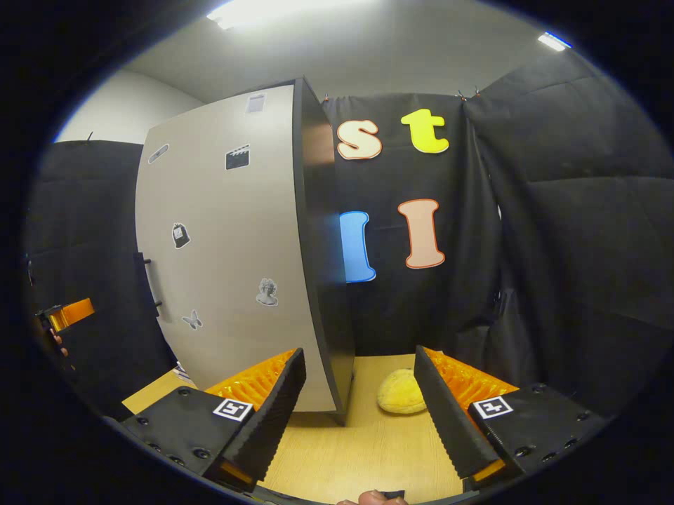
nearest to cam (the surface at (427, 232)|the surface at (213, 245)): surface at (213, 245)
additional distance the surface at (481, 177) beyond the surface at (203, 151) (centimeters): 39.0
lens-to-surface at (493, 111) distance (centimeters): 52.5
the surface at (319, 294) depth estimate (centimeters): 37.1
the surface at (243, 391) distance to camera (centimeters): 8.5
